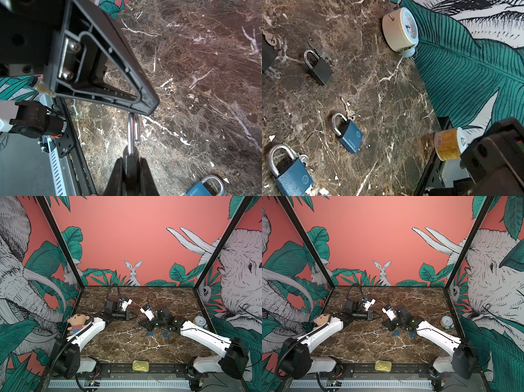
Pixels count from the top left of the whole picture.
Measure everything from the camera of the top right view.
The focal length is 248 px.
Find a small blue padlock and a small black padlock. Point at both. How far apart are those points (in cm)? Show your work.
Small blue padlock: at (350, 137), depth ≈ 38.0 cm
Small black padlock: at (320, 70), depth ≈ 36.5 cm
Offset in the image plane ≈ 10.3 cm
Depth offset = 38.0 - 36.5 = 1.5 cm
Distance = sqrt(offset in the image plane^2 + depth offset^2) = sqrt(10.3^2 + 1.5^2) = 10.4 cm
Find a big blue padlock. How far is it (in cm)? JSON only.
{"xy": [292, 179], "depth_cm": 28.6}
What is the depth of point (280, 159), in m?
0.294
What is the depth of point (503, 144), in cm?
14.2
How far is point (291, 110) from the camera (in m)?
0.322
